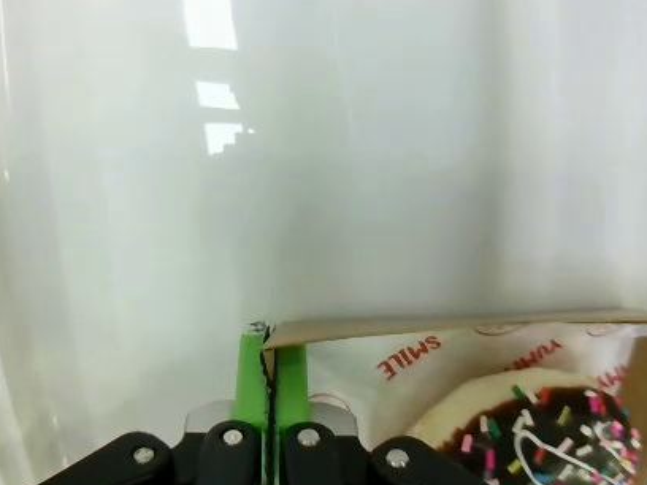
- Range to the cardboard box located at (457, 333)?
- The cardboard box located at (457, 333) lies at roughly 6.2 inches from the camera.
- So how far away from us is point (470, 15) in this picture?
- From where the picture was taken, point (470, 15) is about 5.7 inches away.
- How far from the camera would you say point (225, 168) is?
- The camera sees point (225, 168) at a depth of 5.9 inches.
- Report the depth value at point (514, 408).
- The camera depth at point (514, 408) is 5.8 inches.
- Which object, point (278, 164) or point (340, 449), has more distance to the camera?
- As for point (278, 164) and point (340, 449), the farther away is point (278, 164).
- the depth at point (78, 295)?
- Along the camera's viewing axis, point (78, 295) is 6.1 inches out.
